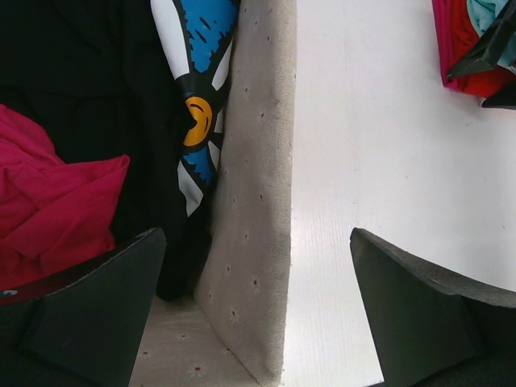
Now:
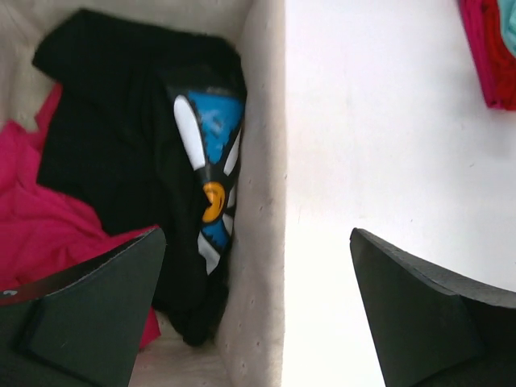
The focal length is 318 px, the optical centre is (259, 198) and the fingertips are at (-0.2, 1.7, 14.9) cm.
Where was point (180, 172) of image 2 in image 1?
[156, 84]
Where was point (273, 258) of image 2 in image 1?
[278, 174]
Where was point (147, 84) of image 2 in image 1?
out of view
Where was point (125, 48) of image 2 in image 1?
out of view
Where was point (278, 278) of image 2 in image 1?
[284, 199]
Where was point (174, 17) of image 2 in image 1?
out of view
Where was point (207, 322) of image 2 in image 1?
[185, 274]
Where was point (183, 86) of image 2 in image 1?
out of view
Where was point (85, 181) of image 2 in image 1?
[31, 89]
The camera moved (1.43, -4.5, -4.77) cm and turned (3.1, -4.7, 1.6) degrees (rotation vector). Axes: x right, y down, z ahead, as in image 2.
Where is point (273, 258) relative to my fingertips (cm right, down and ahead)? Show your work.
Same point in image 1: (278, 174)
Lens distortion: small
With the camera's turn undone = (278, 174) rotated by (-3.1, 4.7, -1.6) degrees = (304, 190)
Disparity in y = 190 - 258 = -68 px
Pixels from centre = 190 - 198 = -8 px
Depth = (focal length * move down - pixels from centre * move ahead) / disparity = (318 * (-4.5) - (-8) * (-4.77)) / (-68) = (-1431 - 38.16) / (-68) = -1469.16 / (-68) = 21.6 cm
Right of the camera = (x - centre x) * depth / focal length = (273 - 259) * 21.6 / 318 = 1.0 cm
Down from the camera = (y - centre y) * depth / focal length = (258 - 198) * 21.6 / 318 = 4.1 cm
Offset = (right, down, depth) - fingertips = (1.0, 4.1, 21.6) - (-0.2, 1.7, 14.9) = (1.2, 2.4, 6.7) cm
Is that point where the fingertips would close? no
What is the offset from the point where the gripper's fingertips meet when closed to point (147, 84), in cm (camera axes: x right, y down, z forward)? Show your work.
Same point in image 1: out of view, so can't triangulate
Depth ≈ 29.5 cm
Right of the camera ≈ -10.6 cm
Down from the camera ≈ -10.7 cm
Offset = (right, down, depth) - fingertips = (-10.6, -10.7, 29.5) - (-0.2, 1.7, 14.9) = (-10.4, -12.4, 14.6) cm
Is that point where the fingertips would close? no
